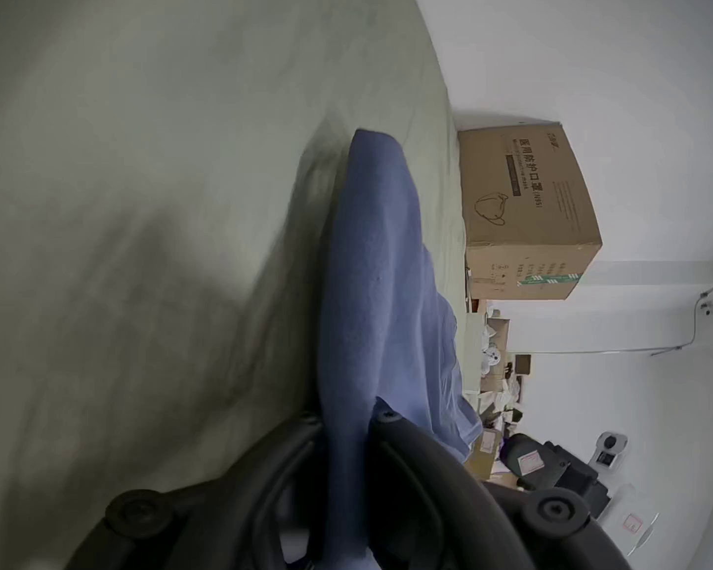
1. Work out how far the surface at (384, 449) is from the camera's viewpoint. I need it in centimetres.
Approximately 7.5 centimeters
2. Camera-to-surface at (443, 210) range (centimetres)?
Approximately 44.8 centimeters
3. Find the distance between the surface at (206, 109) and the surface at (474, 251). I need it in centimetres.
Approximately 97.1 centimeters
4. Which object lies further away from the lens, the surface at (522, 376) or the surface at (501, 221)?
The surface at (522, 376)
5. How far from the surface at (151, 156) is the surface at (443, 210) (centimetres)?
Approximately 45.2 centimeters
6. What's the spatial distance between the surface at (384, 449) and the surface at (501, 221) (centimetres)?
Approximately 98.2 centimeters
